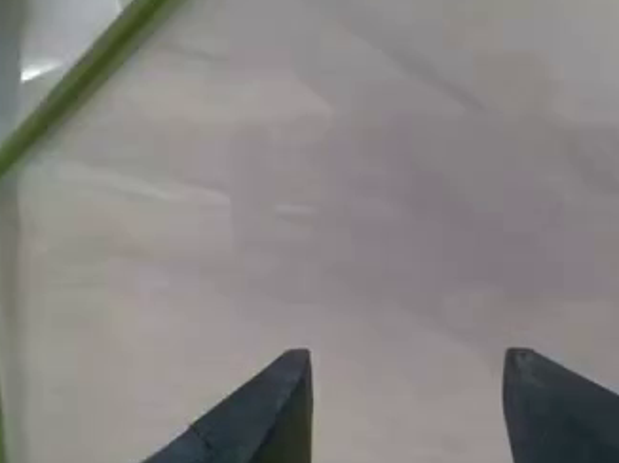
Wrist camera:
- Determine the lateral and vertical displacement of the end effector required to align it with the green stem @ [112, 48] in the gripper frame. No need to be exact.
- 6 cm left, then 5 cm up.
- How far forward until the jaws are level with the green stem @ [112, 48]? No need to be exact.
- 3 cm.
